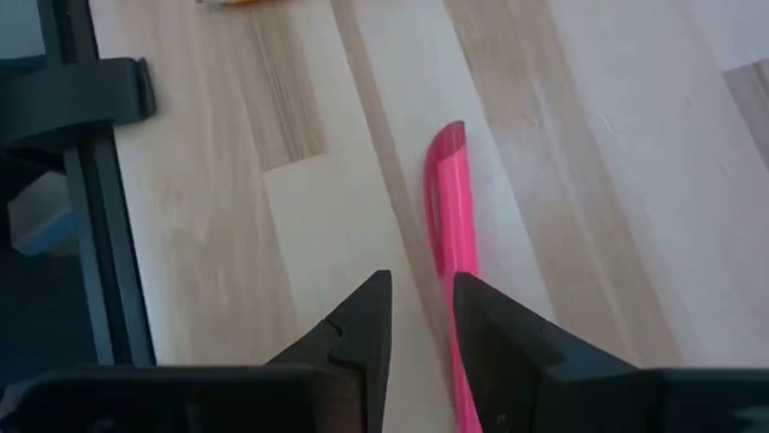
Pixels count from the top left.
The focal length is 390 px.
what's the side-to-side gap from the fingers to the pink pen at (447, 166)
Round it.

1 cm to the right

Along the viewing direction, how far away is the pink pen at (447, 166)? Round it.

14 cm

